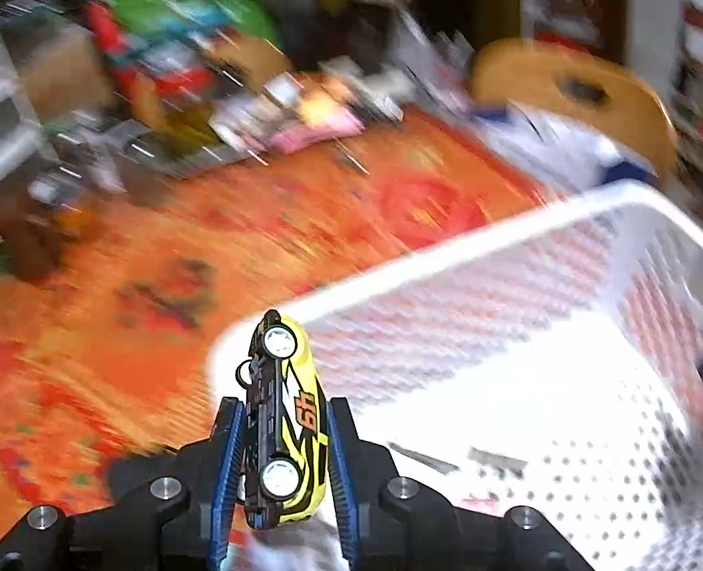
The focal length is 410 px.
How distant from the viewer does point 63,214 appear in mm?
519

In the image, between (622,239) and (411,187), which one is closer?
(622,239)

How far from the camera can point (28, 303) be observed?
46.5 cm

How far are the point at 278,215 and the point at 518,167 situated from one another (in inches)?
13.25

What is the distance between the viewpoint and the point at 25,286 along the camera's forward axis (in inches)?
19.53

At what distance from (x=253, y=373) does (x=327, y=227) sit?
385 mm

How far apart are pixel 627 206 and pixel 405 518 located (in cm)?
27.4

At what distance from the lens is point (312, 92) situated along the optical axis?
2.207 ft

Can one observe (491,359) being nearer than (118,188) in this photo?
Yes

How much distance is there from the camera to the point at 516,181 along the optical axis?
0.510m

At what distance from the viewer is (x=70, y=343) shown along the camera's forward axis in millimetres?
403

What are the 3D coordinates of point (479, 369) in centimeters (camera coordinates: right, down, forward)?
(9.8, 6.2, 29.5)

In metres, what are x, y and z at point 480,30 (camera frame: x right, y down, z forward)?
(0.416, -0.756, 1.011)

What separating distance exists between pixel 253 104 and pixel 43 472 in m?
0.653

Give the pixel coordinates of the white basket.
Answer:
(461, 257)

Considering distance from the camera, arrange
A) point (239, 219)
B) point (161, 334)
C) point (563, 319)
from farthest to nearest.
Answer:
point (239, 219)
point (161, 334)
point (563, 319)

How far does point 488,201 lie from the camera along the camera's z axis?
0.494 m

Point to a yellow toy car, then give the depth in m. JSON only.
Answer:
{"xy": [285, 417], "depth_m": 0.106}

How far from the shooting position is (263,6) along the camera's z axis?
1.027 metres
